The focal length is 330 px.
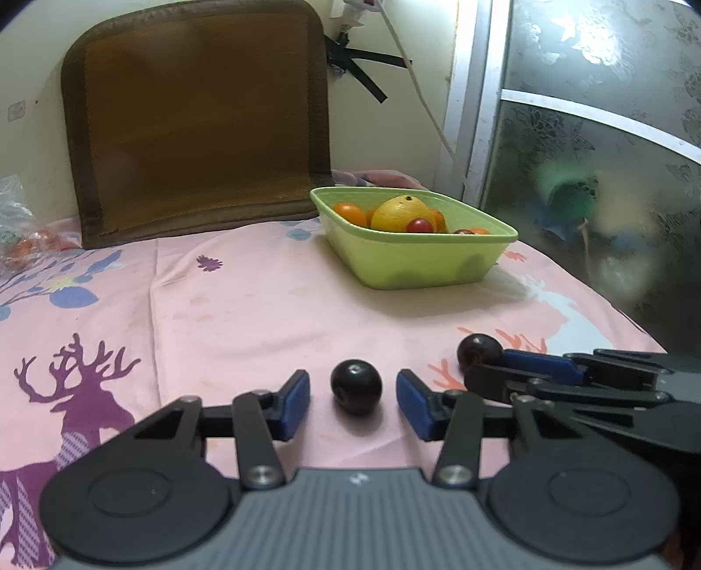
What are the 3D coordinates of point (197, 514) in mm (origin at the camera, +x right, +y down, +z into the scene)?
(-29, 38, 44)

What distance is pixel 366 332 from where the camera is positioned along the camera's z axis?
8.53 inches

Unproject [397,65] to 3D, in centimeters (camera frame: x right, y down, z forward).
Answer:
(6.8, -41.8, 46.6)

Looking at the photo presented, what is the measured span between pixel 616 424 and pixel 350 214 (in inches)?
9.99

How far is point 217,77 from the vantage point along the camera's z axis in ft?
1.089

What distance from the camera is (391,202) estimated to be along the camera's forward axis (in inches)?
12.03

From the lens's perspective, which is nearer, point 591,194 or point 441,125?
point 591,194

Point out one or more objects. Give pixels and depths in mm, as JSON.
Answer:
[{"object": "dark plum", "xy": [356, 387], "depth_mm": 144}, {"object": "pink cloth", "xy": [246, 307], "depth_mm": 226}]

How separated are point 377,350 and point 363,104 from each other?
45.7 cm

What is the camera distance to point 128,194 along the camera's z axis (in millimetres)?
350

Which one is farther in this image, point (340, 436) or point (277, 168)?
point (277, 168)

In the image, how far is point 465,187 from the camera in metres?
0.629

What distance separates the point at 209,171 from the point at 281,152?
0.109 metres

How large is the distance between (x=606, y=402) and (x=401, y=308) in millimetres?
167

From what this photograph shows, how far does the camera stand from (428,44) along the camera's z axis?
467mm

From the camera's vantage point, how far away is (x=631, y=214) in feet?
1.185

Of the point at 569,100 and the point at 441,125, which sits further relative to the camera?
the point at 441,125

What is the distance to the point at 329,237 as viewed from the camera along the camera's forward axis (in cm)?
32.4
